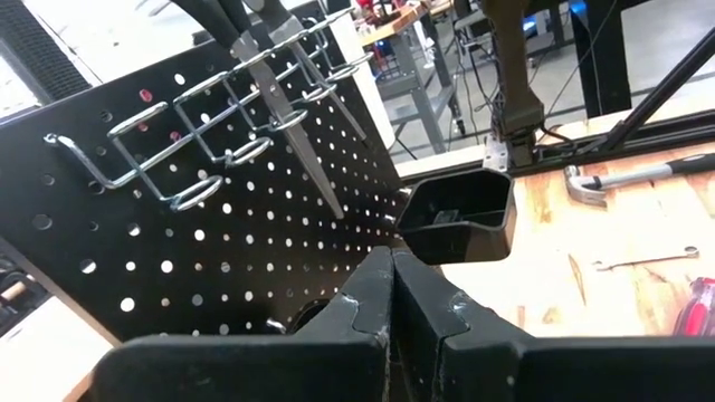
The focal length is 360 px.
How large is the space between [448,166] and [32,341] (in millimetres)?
1278

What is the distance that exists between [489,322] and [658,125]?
2.500 feet

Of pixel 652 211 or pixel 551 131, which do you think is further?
pixel 551 131

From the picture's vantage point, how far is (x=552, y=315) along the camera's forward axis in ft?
1.524

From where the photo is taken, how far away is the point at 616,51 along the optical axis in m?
1.061

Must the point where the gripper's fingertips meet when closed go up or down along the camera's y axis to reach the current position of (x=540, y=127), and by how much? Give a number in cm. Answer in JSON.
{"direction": "up", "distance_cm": 16.9}

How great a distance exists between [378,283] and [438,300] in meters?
0.014

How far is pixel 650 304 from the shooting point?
418 mm

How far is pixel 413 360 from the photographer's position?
0.079 m

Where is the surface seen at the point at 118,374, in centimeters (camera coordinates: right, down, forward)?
(-2.3, 1.6, 3.4)

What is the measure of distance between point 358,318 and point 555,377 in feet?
0.114

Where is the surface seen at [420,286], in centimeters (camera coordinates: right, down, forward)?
(1.3, 1.8, 7.8)

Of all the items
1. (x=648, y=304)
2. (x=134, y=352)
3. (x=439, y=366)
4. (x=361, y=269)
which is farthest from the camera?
(x=648, y=304)

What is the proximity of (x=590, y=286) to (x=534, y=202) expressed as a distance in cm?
20.7

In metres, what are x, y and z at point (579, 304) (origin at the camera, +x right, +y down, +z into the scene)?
(0.281, 0.128, 0.461)

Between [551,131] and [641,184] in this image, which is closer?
[641,184]

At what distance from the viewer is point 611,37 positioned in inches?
41.03

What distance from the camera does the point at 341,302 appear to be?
0.231ft

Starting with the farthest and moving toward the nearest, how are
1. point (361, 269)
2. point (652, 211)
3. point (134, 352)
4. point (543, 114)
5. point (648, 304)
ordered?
point (543, 114)
point (652, 211)
point (648, 304)
point (361, 269)
point (134, 352)

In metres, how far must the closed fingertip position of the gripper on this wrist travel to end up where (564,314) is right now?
0.445

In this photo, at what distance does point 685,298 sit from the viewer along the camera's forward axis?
401 millimetres

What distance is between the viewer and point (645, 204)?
0.529m

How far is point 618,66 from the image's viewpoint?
1082 millimetres

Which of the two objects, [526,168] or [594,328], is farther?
[526,168]

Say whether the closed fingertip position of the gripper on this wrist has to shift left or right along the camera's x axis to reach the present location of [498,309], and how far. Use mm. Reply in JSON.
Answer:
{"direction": "right", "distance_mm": 184}

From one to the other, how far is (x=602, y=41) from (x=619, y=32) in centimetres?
4.3

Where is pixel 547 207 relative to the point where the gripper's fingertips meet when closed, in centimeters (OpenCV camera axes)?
(31.4, -1.5, 51.2)
